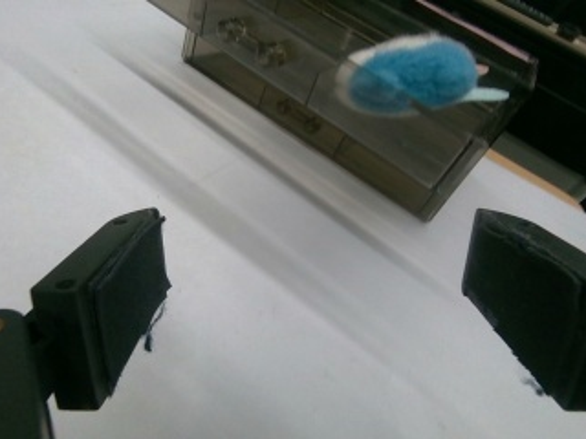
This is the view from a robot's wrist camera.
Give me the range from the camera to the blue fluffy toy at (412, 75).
About 17.2 centimeters.
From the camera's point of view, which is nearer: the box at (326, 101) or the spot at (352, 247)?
The box at (326, 101).
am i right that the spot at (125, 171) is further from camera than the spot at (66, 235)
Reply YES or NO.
YES.
